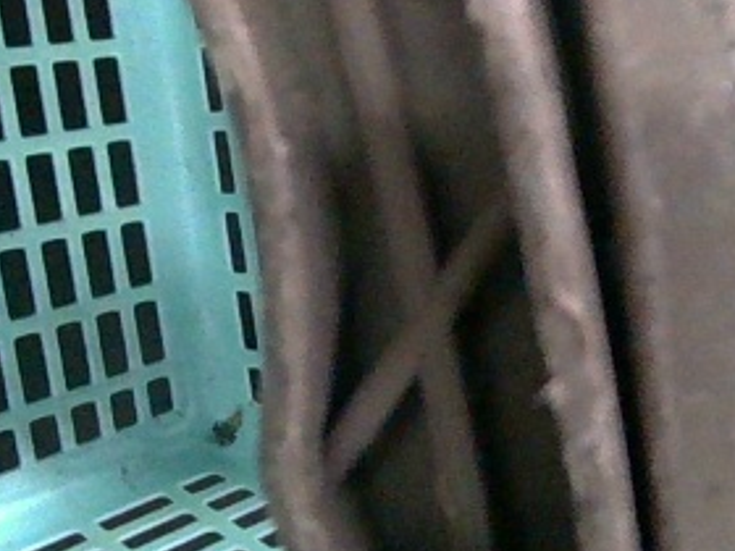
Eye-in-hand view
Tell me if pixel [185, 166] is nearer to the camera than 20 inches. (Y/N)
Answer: Y.
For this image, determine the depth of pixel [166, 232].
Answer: Maybe 13.9 inches.
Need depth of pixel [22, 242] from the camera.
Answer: The camera is 12.7 inches from pixel [22, 242].
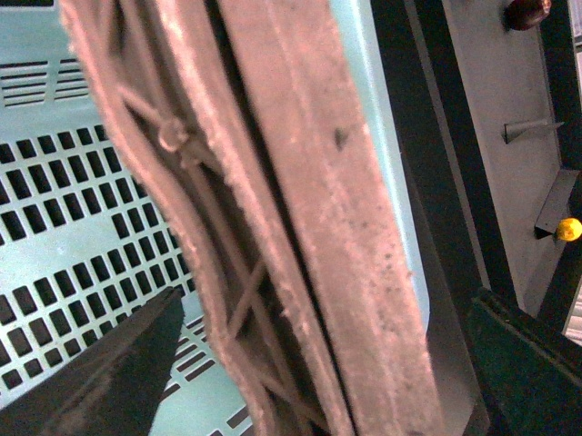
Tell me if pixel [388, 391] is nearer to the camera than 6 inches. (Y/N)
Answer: Y.
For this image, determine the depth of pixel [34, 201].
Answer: Maybe 10.6 inches.
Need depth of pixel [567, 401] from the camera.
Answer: The camera is 2.7 inches from pixel [567, 401].
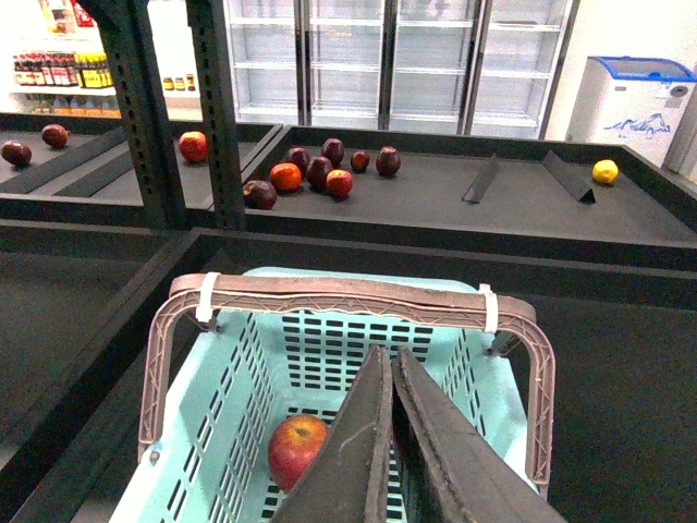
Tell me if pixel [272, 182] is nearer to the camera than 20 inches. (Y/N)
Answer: N.
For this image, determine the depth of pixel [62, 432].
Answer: Maybe 20.2 inches.
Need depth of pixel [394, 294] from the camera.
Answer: The camera is 11.9 inches from pixel [394, 294].
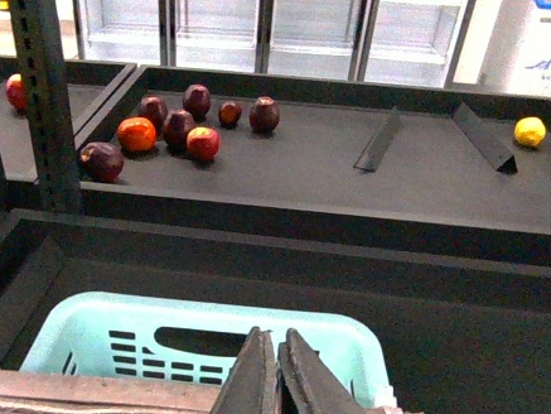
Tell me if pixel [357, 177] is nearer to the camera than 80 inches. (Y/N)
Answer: Y.
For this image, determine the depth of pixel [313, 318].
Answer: Maybe 17.3 inches.
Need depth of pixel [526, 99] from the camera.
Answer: The camera is 56.7 inches from pixel [526, 99].
